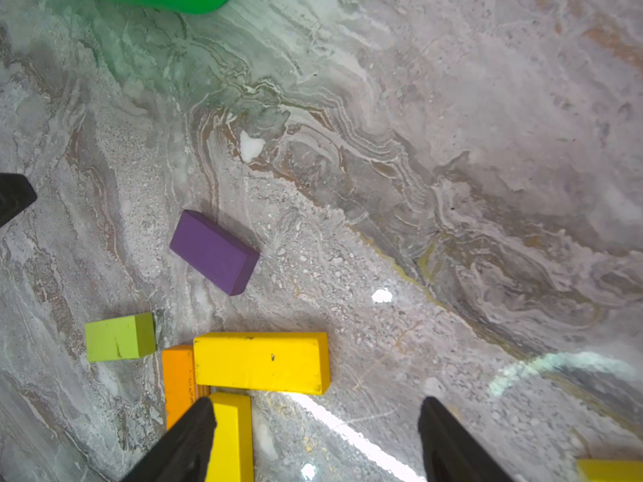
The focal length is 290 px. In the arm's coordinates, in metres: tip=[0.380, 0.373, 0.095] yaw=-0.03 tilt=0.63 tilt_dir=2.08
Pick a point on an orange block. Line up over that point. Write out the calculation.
Orange block: at (179, 381)
Where the gripper would land: (361, 354)
Gap right in the image ≈ -0.125 m
Gap up in the image ≈ -0.028 m
Image right, in the arm's axes = (cos(yaw), sin(yaw)) = (cos(-0.03), sin(-0.03)) = (1.000, -0.030)
Image up, in the arm's axes = (-sin(yaw), cos(yaw)) = (0.030, 1.000)
Move = gap right × image right + gap up × image up = -0.125 × (1.000, -0.030) + (-0.028) × (0.030, 1.000) = (-0.126, -0.024) m
New position = tip + move = (0.380, 0.373) + (-0.126, -0.024) = (0.254, 0.349) m
Distance to move = √((-0.126)² + (-0.024)²) = 0.128 m
Lined up before moving (within 0.02 m)? 0.128 ≥ 0.02, so no
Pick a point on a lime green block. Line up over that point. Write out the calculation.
Lime green block: at (119, 338)
Where the gripper would land: (361, 354)
Gap right in the image ≈ -0.184 m
Gap up in the image ≈ -0.005 m, after correcting for the viewing angle (in raw pixels, the point is above the landing spot)
Image right, in the arm's axes = (cos(yaw), sin(yaw)) = (cos(-0.03), sin(-0.03)) = (1.000, -0.030)
Image up, in the arm's axes = (-sin(yaw), cos(yaw)) = (0.030, 1.000)
Move = gap right × image right + gap up × image up = -0.184 × (1.000, -0.030) + (-0.005) × (0.030, 1.000) = (-0.184, 0.001) m
New position = tip + move = (0.380, 0.373) + (-0.184, 0.001) = (0.196, 0.374) m
Distance to move = √((-0.184)² + 0.001²) = 0.184 m
Lined up before moving (within 0.02 m)? 0.184 ≥ 0.02, so no
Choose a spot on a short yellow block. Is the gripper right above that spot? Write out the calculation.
Short yellow block: at (230, 447)
Where the gripper would land: (361, 354)
Gap right in the image ≈ -0.082 m
Gap up in the image ≈ -0.060 m
Image right, in the arm's axes = (cos(yaw), sin(yaw)) = (cos(-0.03), sin(-0.03)) = (1.000, -0.030)
Image up, in the arm's axes = (-sin(yaw), cos(yaw)) = (0.030, 1.000)
Move = gap right × image right + gap up × image up = -0.082 × (1.000, -0.030) + (-0.060) × (0.030, 1.000) = (-0.084, -0.058) m
New position = tip + move = (0.380, 0.373) + (-0.084, -0.058) = (0.296, 0.315) m
Distance to move = √((-0.084)² + (-0.058)²) = 0.102 m
Lined up (within 0.02 m)? 0.102 ≥ 0.02, so no
